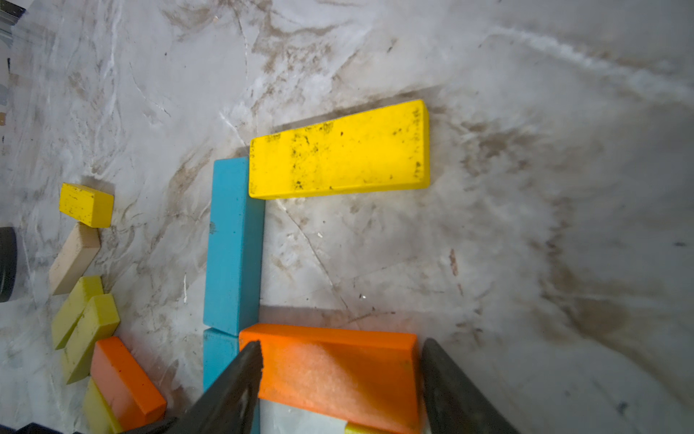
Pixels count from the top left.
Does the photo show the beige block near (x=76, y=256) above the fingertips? yes
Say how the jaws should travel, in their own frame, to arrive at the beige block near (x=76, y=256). left 26.0 cm / down 5.1 cm / forward 12.9 cm
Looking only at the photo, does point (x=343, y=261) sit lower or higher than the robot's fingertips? higher
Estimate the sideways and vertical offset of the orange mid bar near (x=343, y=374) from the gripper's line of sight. right 0.0 cm / down 1.0 cm
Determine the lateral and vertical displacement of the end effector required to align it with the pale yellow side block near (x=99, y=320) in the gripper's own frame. left 20.6 cm / down 7.8 cm
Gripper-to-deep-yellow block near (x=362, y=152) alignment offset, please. right 0.8 cm / up 6.5 cm
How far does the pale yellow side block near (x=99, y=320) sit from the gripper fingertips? 23.5 cm
